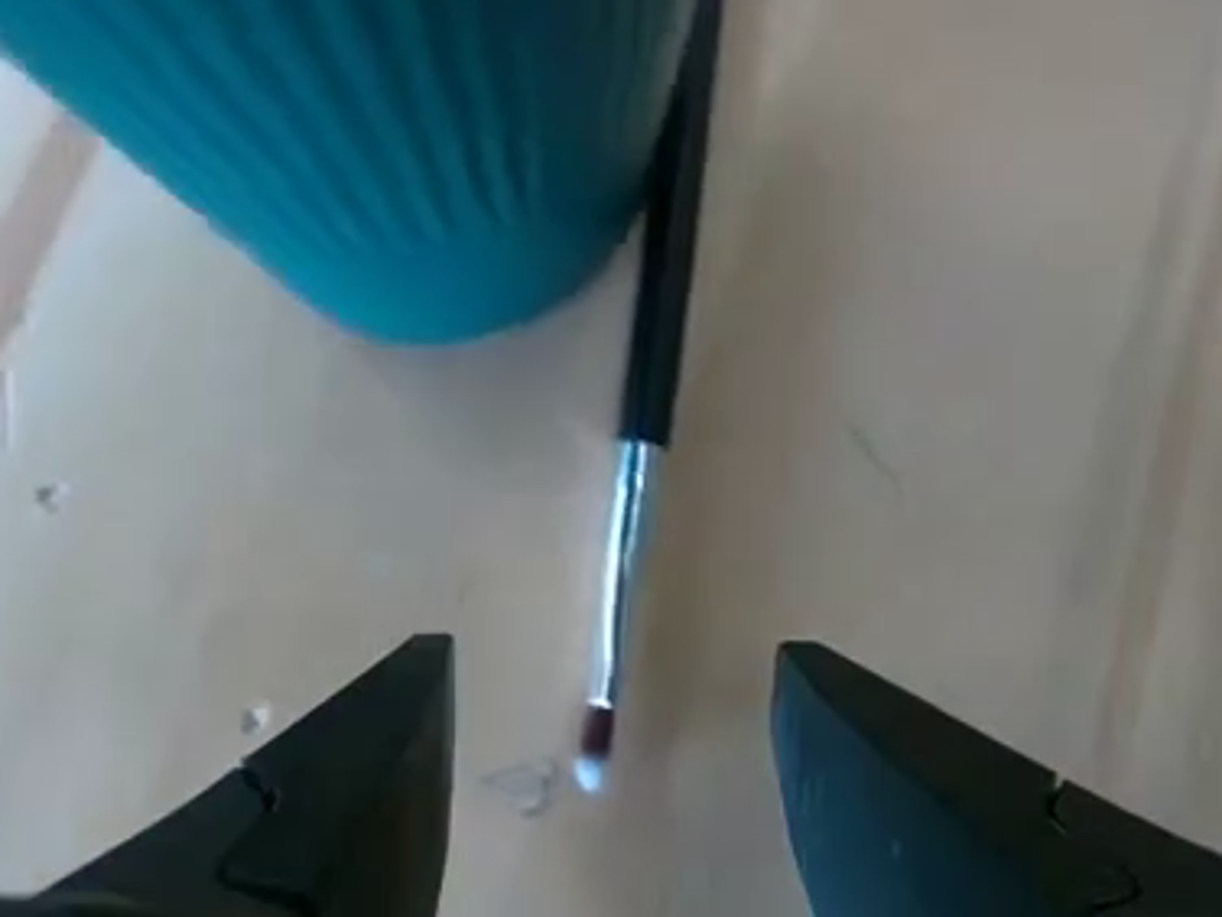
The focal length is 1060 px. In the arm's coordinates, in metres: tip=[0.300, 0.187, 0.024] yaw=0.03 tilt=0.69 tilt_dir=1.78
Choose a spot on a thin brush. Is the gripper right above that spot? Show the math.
Thin brush: at (641, 453)
Spot straight below the gripper: (630, 721)
Error right in the picture ≈ 0.003 m
Error up in the picture ≈ 0.032 m
Picture right, in the arm's axes = (cos(yaw), sin(yaw)) = (cos(0.03), sin(0.03)) = (1.000, 0.030)
Picture up, in the arm's axes = (-sin(yaw), cos(yaw)) = (-0.030, 1.000)
Move = error right × picture right + error up × picture up = 0.003 × (1.000, 0.030) + 0.032 × (-0.030, 1.000) = (0.002, 0.032) m
Goal = tip + move = (0.300, 0.187) + (0.002, 0.032) = (0.302, 0.219) m
Length of the move = √(0.002² + 0.032²) = 0.032 m
Lined up (within 0.02 m)? 0.032 ≥ 0.02, so no
